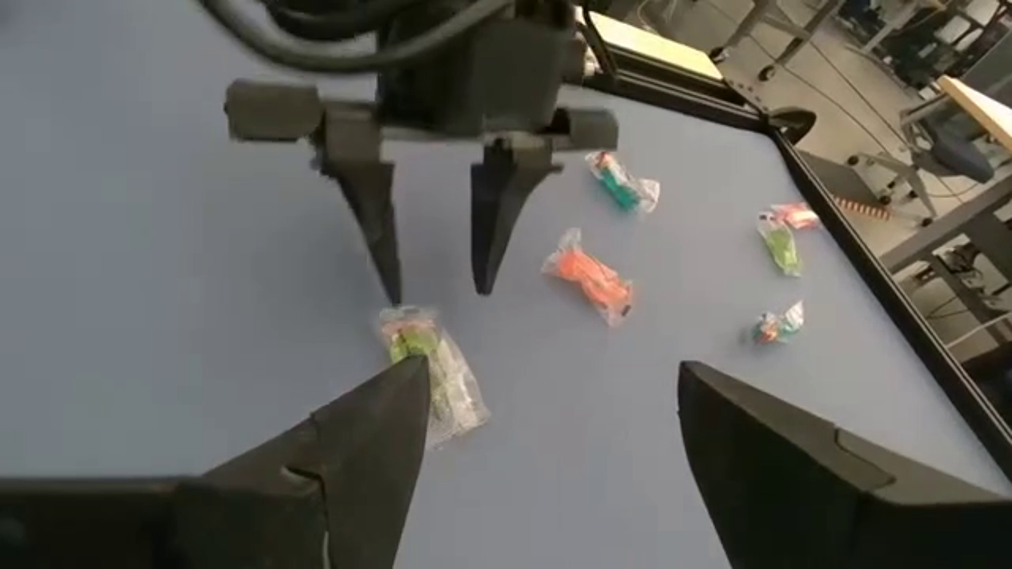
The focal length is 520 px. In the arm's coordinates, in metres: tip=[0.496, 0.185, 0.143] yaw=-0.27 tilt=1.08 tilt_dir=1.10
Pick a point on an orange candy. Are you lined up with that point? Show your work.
Orange candy: at (589, 280)
Where the gripper would land if it went straight down: (415, 537)
Gap right in the picture ≈ 0.095 m
Gap up in the picture ≈ 0.163 m
Picture right, in the arm's axes = (cos(yaw), sin(yaw)) = (cos(-0.27), sin(-0.27)) = (0.964, -0.267)
Picture up, in the arm's axes = (-sin(yaw), cos(yaw)) = (0.267, 0.964)
Move = gap right * picture right + gap up * picture up = 0.095 * (0.964, -0.267) + 0.163 * (0.267, 0.964) = (0.135, 0.132) m
Goal = tip + move = (0.496, 0.185) + (0.135, 0.132) = (0.631, 0.317) m
Length of the move = sqrt(0.135^2 + 0.132^2) = 0.189 m
Lined up (within 0.02 m)? 0.189 >= 0.02, so no
